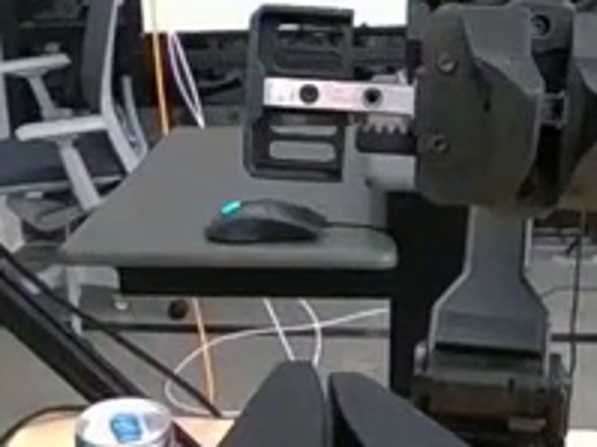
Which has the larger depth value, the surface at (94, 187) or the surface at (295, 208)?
the surface at (94, 187)
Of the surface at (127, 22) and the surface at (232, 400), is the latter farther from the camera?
no
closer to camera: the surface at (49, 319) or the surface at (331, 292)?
the surface at (49, 319)
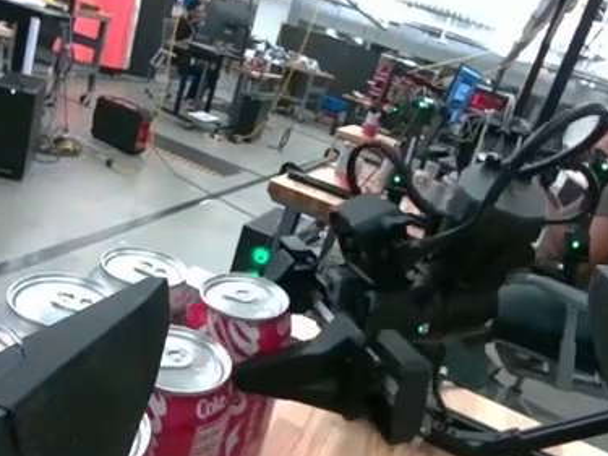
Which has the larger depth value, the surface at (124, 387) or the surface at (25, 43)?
the surface at (25, 43)
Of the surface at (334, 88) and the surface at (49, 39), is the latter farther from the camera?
no
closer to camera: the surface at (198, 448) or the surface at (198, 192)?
the surface at (198, 448)
